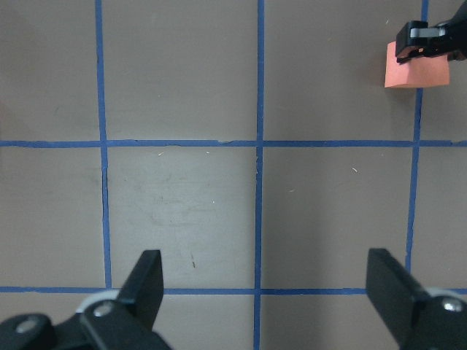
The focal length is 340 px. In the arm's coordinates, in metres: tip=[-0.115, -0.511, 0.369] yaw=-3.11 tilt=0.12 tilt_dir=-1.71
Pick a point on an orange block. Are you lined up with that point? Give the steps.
Orange block: pixel (424, 72)
Where the gripper would land: (247, 178)
Offset right in the image ≈ 0.231 m
Offset up in the image ≈ 0.142 m
Image right, in the arm's axes = (cos(yaw), sin(yaw)) = (cos(-3.11), sin(-3.11)) = (-1.000, -0.032)
Image up, in the arm's axes = (-sin(yaw), cos(yaw)) = (0.032, -1.000)
Move = offset right * image right + offset up * image up = 0.231 * (-1.000, -0.032) + 0.142 * (0.032, -1.000) = (-0.226, -0.149) m
New position = tip + move = (-0.115, -0.511) + (-0.226, -0.149) = (-0.341, -0.660) m
Length of the move = sqrt((-0.226)^2 + (-0.149)^2) = 0.271 m
Lined up (within 0.02 m)? 0.271 >= 0.02, so no
